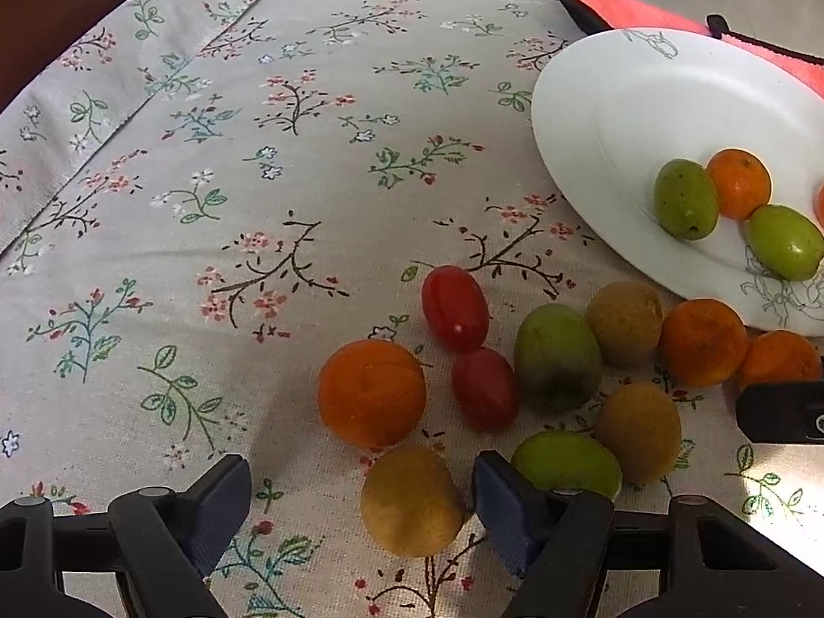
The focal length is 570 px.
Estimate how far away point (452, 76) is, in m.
0.29
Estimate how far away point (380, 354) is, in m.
0.16
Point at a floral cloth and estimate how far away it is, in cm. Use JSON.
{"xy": [236, 180], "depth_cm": 24.2}
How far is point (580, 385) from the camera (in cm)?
15.9
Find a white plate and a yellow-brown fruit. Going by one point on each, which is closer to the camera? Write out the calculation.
White plate: pixel (623, 100), depth ≈ 25.2 cm
Yellow-brown fruit: pixel (410, 498), depth ≈ 14.2 cm
Compare the depths: 14.2 < 25.2
Answer: yellow-brown fruit
